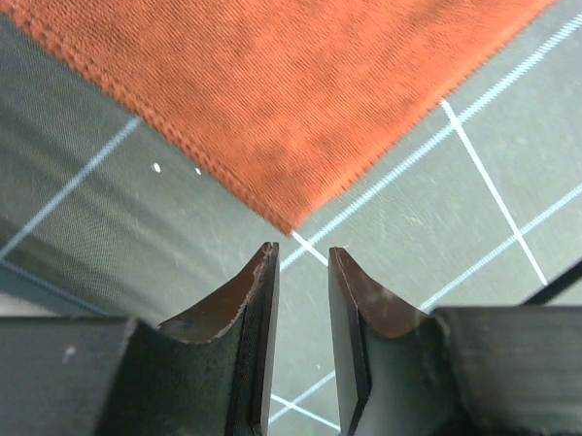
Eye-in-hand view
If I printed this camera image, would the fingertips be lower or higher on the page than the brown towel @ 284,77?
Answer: Lower
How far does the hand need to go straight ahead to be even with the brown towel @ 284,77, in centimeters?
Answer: Around 5.4 cm
